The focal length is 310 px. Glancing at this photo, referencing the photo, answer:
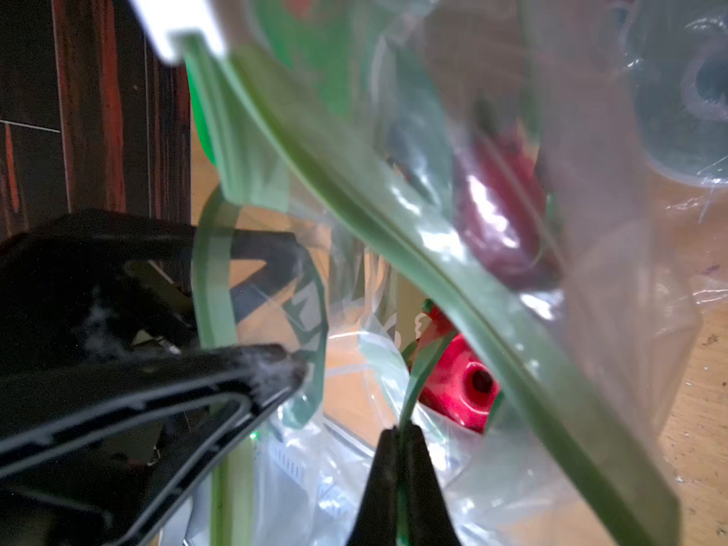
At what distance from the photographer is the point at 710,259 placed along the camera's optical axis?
0.571 ft

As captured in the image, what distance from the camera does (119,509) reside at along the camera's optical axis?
0.087m

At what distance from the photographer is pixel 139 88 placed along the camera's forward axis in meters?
0.596

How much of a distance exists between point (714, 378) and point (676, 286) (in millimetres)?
59

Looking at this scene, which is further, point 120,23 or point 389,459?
point 120,23

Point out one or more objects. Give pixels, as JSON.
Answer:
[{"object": "red dragon fruit", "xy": [459, 385]}]

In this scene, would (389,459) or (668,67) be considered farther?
(668,67)

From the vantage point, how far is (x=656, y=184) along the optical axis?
0.187 m

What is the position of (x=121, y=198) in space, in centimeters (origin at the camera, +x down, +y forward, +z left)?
(-13.2, 61.8, 45.3)

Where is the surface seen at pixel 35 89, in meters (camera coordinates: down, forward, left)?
(-0.259, 0.508, 0.495)

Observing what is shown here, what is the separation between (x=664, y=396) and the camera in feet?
0.637

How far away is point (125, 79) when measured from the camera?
22.83 inches

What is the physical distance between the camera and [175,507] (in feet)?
0.309

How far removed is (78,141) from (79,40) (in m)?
0.144

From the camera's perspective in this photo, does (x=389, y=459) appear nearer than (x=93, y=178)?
Yes

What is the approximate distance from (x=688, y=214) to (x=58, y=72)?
80.7cm

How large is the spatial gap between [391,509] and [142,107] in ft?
2.496

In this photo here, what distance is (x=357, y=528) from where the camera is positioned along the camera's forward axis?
6.2 centimetres
